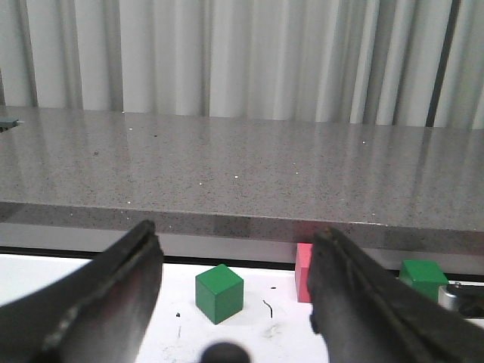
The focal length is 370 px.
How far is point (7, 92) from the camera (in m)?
1.19
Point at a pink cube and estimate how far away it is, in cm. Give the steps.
Position in the image: (303, 256)
Endpoints: (301, 302), (304, 243)
Span in pixels = sqrt((304 - 301)^2 + (302 - 243)^2) = 59 px
True span ≈ 8.4 cm
Depth = focal length * true span / span in pixels = 370 * 8.4 / 59 = 52.7 cm
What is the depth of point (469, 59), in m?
1.09
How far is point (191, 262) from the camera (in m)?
0.62
